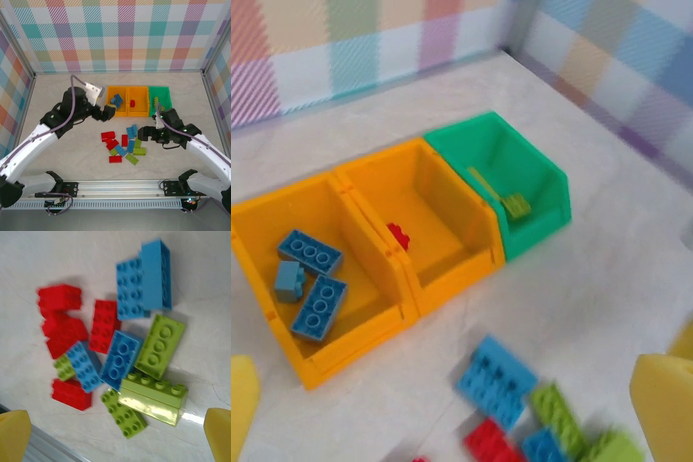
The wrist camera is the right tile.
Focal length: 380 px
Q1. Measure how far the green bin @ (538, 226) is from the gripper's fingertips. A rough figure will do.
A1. 384 millimeters

